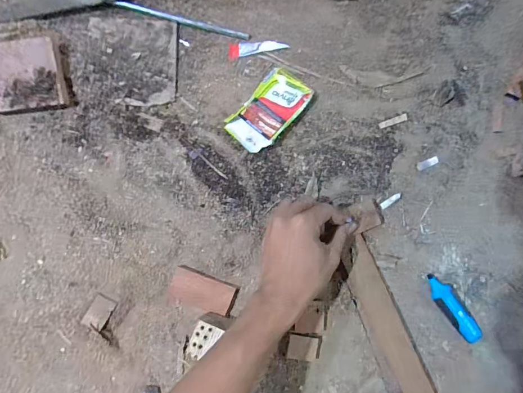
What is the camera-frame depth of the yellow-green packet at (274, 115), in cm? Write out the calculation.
Opposite edges: (298, 78), (239, 143)
Real size across the view ≈ 10.9 cm
Apparent size = sqrt((298 - 239)^2 + (143 - 78)^2) = 88 px
Focal length ≈ 350 px
Distance = focal length * real size / apparent size = 350 * 10.9 / 88 = 43.4 cm
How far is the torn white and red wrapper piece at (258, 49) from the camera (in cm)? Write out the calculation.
Opposite edges: (228, 57), (288, 45)
Real size across the view ≈ 7.9 cm
Apparent size = sqrt((288 - 228)^2 + (57 - 45)^2) = 61 px
Distance = focal length * real size / apparent size = 350 * 7.9 / 61 = 45.3 cm
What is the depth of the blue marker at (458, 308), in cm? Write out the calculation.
Opposite edges: (427, 274), (479, 340)
Real size across the view ≈ 10.6 cm
Apparent size = sqrt((479 - 427)^2 + (340 - 274)^2) = 84 px
Distance = focal length * real size / apparent size = 350 * 10.6 / 84 = 44.2 cm
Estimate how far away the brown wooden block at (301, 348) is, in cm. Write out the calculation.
Opposite edges: (287, 347), (319, 352)
Real size across the view ≈ 4.1 cm
Apparent size = sqrt((319 - 287)^2 + (352 - 347)^2) = 32 px
Distance = focal length * real size / apparent size = 350 * 4.1 / 32 = 44.8 cm
